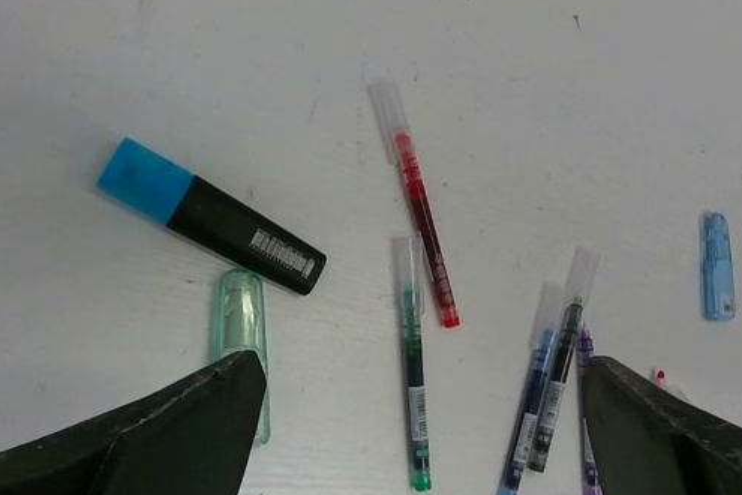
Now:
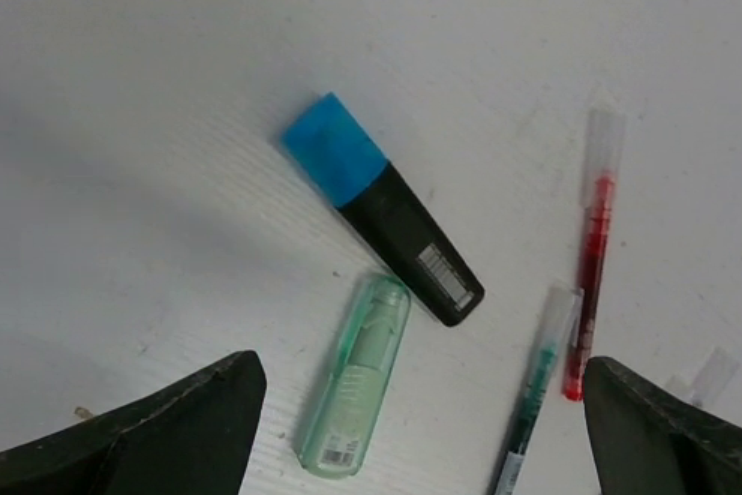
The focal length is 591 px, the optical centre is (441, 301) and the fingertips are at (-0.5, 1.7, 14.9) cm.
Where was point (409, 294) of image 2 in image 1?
[258, 277]
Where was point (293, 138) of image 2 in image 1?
[106, 182]
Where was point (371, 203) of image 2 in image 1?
[191, 211]
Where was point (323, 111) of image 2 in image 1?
[122, 153]
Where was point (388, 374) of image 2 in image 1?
[264, 348]
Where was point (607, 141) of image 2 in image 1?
[390, 106]
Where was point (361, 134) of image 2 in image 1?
[163, 161]
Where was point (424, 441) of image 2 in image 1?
[327, 401]
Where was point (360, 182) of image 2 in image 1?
[175, 197]
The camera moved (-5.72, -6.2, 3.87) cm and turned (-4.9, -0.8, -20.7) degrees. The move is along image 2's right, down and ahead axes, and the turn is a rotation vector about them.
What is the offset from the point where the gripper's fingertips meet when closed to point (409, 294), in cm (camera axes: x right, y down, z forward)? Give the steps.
In image 1: (258, 277)
Lens distortion: small
With the camera's turn undone = (258, 277) rotated by (4.9, 0.8, 20.7) degrees = (294, 165)
Disparity in y = 165 − 294 = -129 px
Pixels from centre = 165 − 301 = -136 px
Depth = (focal length × move down − pixels from centre × move ahead) / disparity = (591 × (-6.2) − (-136) × 3.87) / (-129) = (-3664.2 − (-526.32)) / (-129) = -3137.88 / (-129) = 24.3 cm
Right of the camera = (x − centre x) × depth / focal length = (409 − 441) × 24.3 / 591 = -1.3 cm
Down from the camera = (y − centre y) × depth / focal length = (294 − 301) × 24.3 / 591 = -0.3 cm
Offset = (right, down, depth) − fingertips = (-1.3, -0.3, 24.3) − (-0.5, 1.7, 14.9) = (-0.8, -2.0, 9.4) cm
If I closed now, would that point be between the fingertips? no
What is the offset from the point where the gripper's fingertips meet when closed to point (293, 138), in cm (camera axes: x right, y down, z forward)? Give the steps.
In image 1: (106, 182)
Lens distortion: small
With the camera's turn undone = (106, 182) rotated by (4.9, 0.8, 20.7) degrees = (181, 18)
Disparity in y = 18 − 138 = -120 px
Pixels from centre = 18 − 301 = -283 px
Depth = (focal length × move down − pixels from centre × move ahead) / disparity = (591 × (-6.2) − (-283) × 3.87) / (-120) = (-3664.2 − (-1095.21)) / (-120) = -2568.99 / (-120) = 21.4 cm
Right of the camera = (x − centre x) × depth / focal length = (293 − 441) × 21.4 / 591 = -5.4 cm
Down from the camera = (y − centre y) × depth / focal length = (138 − 301) × 21.4 / 591 = -5.9 cm
Offset = (right, down, depth) − fingertips = (-5.4, -5.9, 21.4) − (-0.5, 1.7, 14.9) = (-4.9, -7.6, 6.5) cm
If I closed now, would that point be between the fingertips? no
